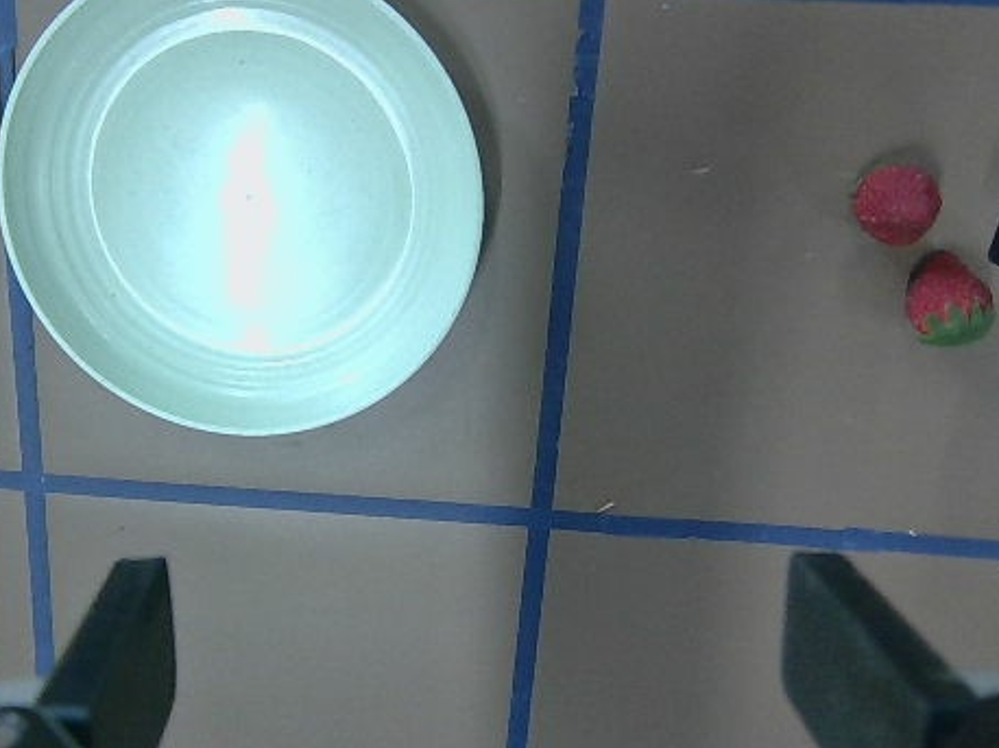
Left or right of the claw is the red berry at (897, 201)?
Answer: Right.
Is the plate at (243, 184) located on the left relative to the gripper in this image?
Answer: Yes.
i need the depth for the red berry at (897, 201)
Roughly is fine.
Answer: 39 centimeters.
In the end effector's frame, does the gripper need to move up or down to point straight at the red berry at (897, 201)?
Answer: Up.
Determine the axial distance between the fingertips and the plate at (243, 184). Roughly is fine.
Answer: 28 centimeters.
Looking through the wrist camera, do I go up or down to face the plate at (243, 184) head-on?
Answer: Up.
